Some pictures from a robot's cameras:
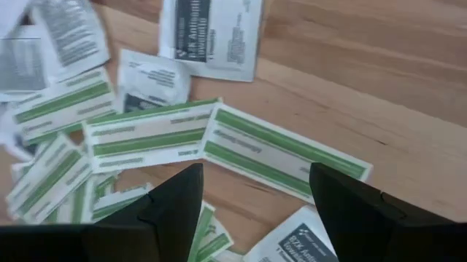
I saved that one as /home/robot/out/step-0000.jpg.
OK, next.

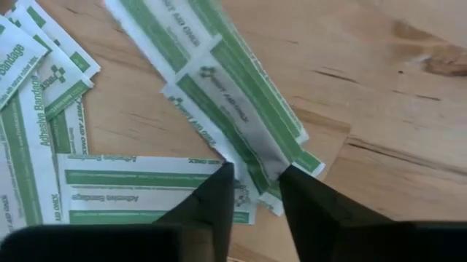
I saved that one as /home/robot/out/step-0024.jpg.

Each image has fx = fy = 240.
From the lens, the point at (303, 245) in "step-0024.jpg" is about 3.1 in away.
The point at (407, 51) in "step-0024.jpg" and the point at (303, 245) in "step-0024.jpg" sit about 3.0 in from each other.
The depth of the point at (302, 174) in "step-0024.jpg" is 3.6 in.
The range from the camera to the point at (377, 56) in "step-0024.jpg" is 3.3 in.
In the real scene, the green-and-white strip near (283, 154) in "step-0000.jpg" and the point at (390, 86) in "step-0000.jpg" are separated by 2.4 in, point to point.
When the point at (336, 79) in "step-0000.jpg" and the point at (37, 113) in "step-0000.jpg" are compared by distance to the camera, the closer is the point at (336, 79) in "step-0000.jpg".
